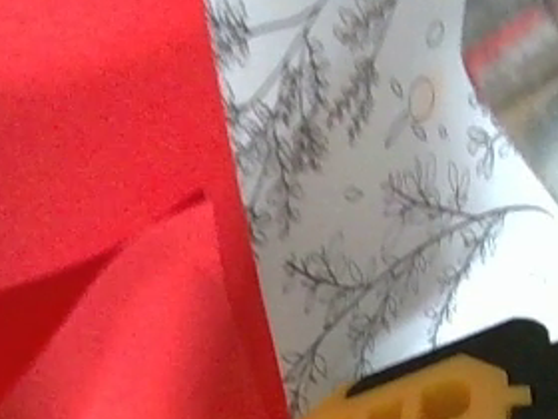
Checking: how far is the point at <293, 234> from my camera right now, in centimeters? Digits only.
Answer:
15.3
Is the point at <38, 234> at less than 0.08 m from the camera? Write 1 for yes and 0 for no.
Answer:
0
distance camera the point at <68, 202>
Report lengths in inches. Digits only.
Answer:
4.5
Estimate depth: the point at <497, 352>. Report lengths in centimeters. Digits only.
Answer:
13.7
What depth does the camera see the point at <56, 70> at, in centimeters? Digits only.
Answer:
11.0
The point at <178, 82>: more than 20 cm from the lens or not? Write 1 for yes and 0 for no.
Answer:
0
